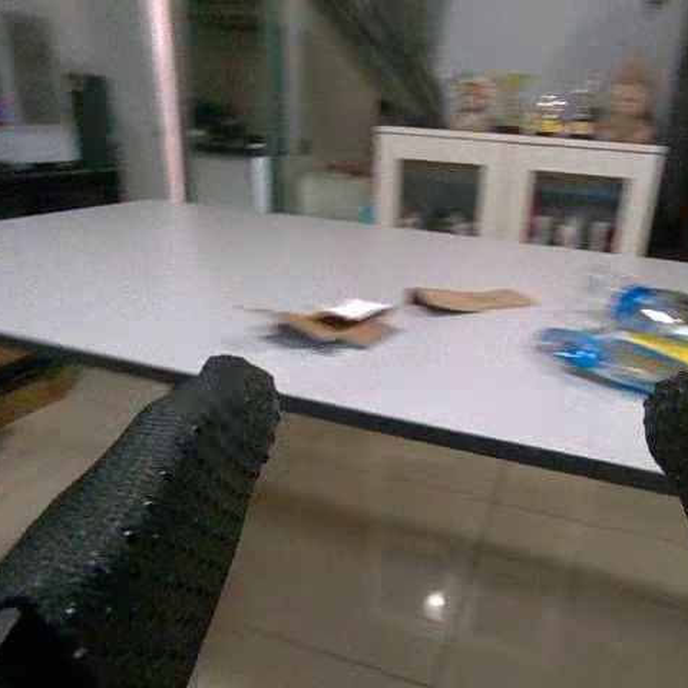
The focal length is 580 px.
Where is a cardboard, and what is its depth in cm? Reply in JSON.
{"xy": [442, 300], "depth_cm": 60.3}
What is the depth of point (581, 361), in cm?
44.7
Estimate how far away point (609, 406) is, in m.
0.405
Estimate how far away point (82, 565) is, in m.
0.054
